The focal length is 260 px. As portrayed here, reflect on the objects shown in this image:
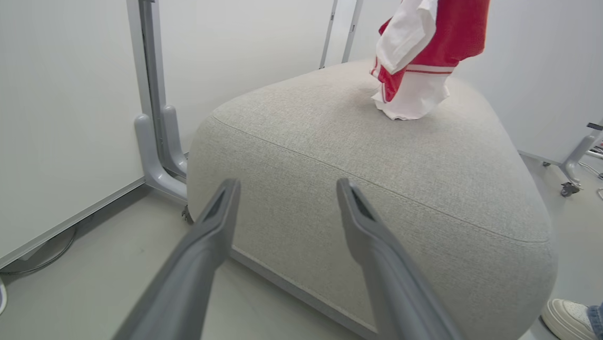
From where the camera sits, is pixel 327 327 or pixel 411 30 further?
pixel 327 327

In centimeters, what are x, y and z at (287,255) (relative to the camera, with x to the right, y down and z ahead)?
(-2.2, 13.4, 40.3)

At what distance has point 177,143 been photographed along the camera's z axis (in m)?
0.71

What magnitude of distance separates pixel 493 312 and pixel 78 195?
0.72m

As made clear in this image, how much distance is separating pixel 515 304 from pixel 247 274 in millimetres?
463

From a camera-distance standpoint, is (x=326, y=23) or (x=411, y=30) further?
(x=326, y=23)

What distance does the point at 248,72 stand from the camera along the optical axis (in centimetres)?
89.7

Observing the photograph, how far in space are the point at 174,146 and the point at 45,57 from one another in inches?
13.64

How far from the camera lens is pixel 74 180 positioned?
487mm

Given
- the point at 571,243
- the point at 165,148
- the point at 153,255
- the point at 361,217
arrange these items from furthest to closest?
the point at 571,243, the point at 165,148, the point at 153,255, the point at 361,217

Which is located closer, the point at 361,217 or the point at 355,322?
the point at 361,217

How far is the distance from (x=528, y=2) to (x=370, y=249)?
1.47 meters

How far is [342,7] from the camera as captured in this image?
133.9cm

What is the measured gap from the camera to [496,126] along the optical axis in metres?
0.53

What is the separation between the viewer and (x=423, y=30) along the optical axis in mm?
321

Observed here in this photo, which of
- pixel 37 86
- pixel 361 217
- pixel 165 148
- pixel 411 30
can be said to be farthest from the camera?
pixel 165 148

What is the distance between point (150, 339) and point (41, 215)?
1.994 feet

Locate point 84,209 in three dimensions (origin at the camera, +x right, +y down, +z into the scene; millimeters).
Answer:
(-465, 84, 527)

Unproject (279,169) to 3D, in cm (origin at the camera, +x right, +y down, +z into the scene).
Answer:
(-3.2, -0.1, 36.1)

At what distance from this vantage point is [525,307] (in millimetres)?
281

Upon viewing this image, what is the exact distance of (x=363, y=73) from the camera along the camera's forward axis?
71.8cm

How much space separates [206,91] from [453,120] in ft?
2.10

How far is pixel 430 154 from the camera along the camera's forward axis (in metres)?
0.36
